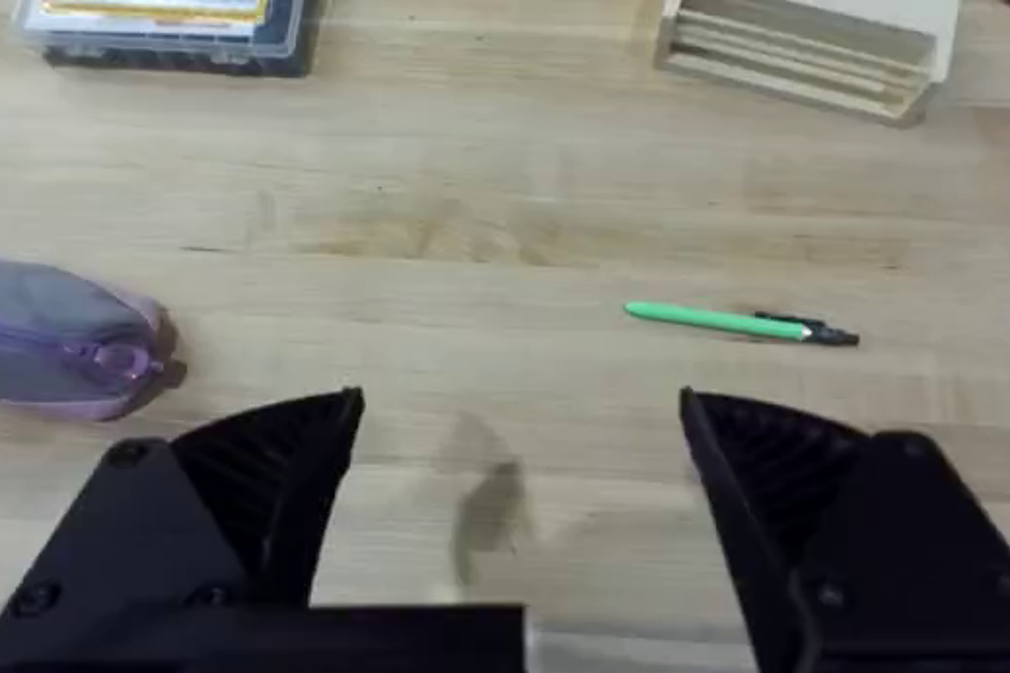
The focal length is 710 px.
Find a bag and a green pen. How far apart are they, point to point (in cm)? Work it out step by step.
Bag: at (14, 331), depth ≈ 37.7 cm
Green pen: at (763, 323), depth ≈ 44.7 cm
Offset across the image ≈ 42.2 cm
Depth offset = 44.7 - 37.7 = 7.0 cm
Distance = sqrt(offset across the image^2 + depth offset^2) = sqrt(42.2^2 + 7.0^2) = 42.8 cm
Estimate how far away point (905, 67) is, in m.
0.472
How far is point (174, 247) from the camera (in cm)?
47.8
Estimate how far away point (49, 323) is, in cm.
38.1
